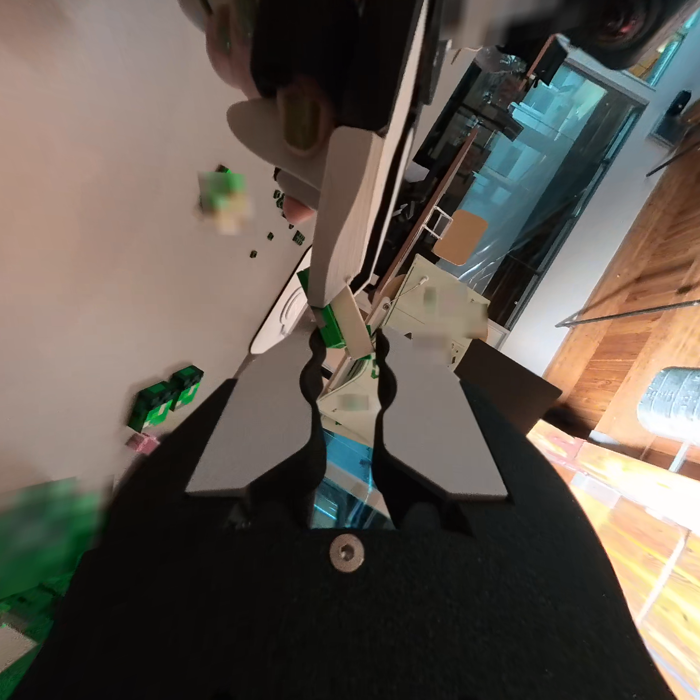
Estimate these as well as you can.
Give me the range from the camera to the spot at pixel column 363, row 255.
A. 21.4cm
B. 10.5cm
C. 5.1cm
B. 10.5cm
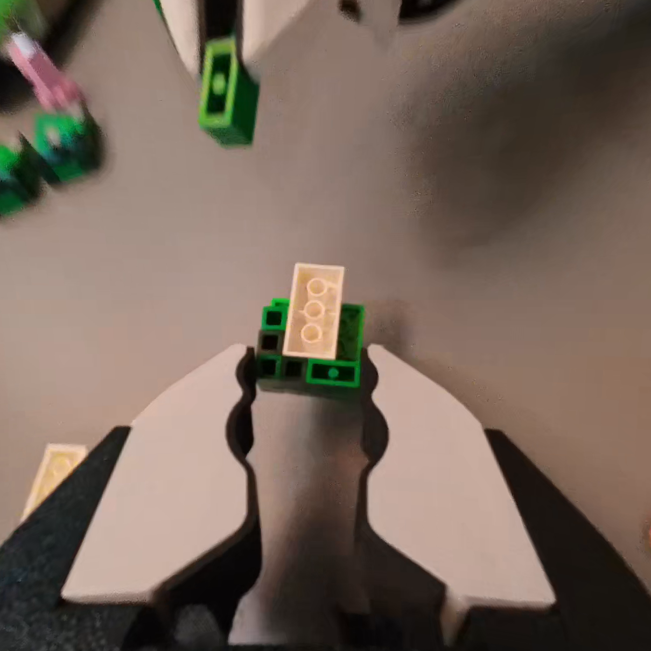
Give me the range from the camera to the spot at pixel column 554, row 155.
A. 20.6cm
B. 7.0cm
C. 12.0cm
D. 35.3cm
A. 20.6cm
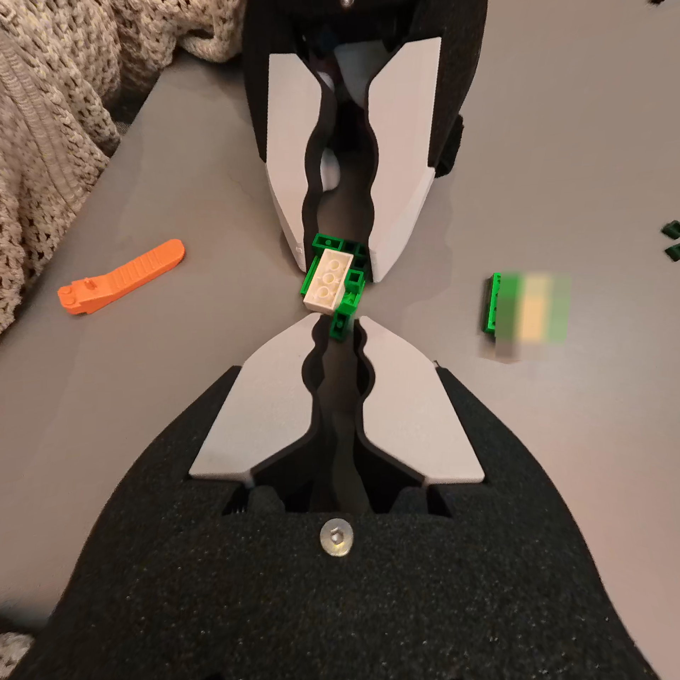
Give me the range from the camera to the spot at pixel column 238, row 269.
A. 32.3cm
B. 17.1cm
B. 17.1cm
